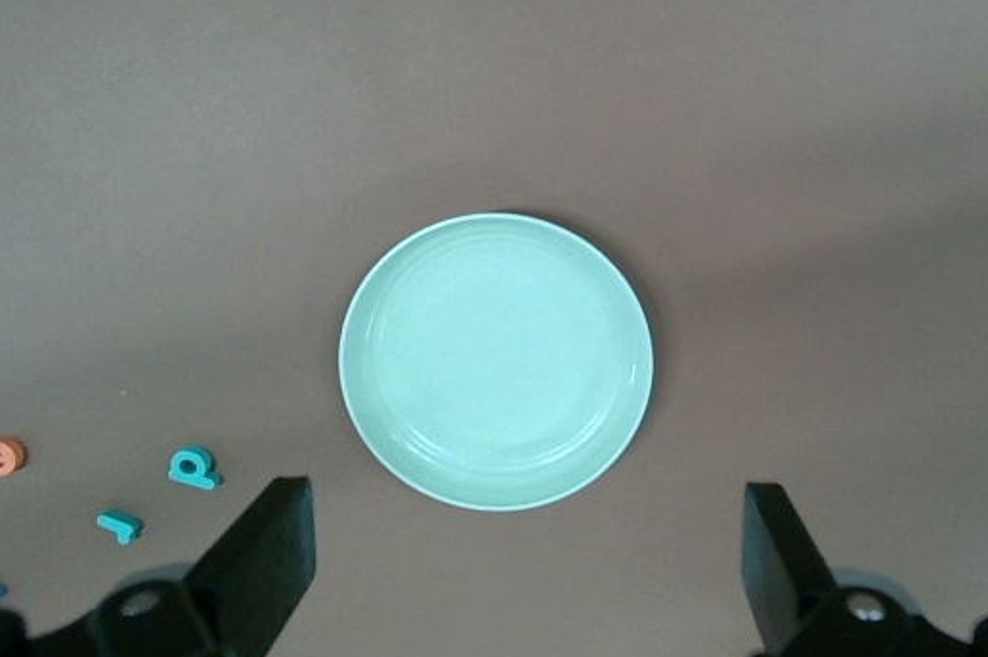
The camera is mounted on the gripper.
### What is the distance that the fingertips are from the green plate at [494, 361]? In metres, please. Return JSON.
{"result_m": 0.331}

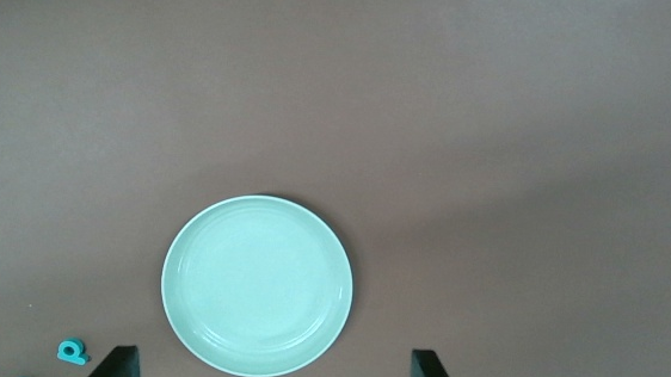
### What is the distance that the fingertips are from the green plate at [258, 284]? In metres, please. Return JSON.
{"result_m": 0.343}

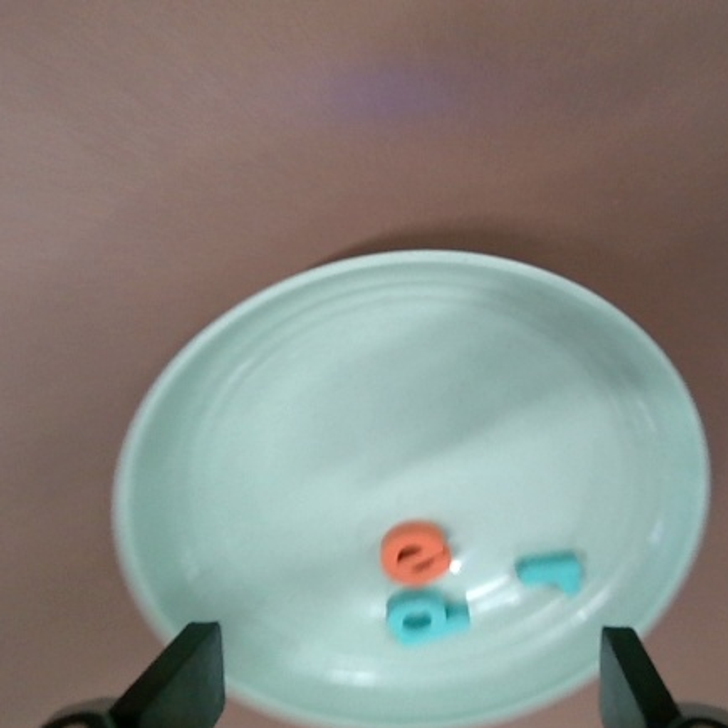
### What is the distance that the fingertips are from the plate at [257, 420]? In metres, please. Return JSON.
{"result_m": 0.098}

